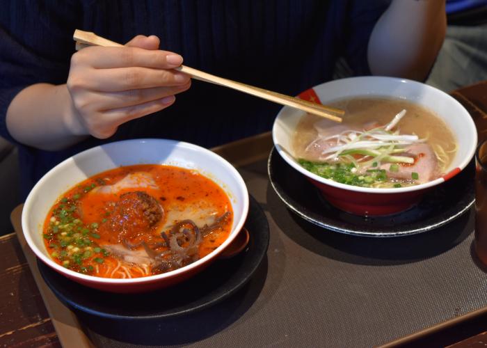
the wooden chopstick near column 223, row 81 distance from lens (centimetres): 62
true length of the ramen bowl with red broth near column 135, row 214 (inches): 7
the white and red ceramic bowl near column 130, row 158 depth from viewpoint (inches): 27
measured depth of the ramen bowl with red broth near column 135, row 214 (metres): 0.60
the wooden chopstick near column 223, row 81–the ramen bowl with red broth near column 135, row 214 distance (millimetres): 128
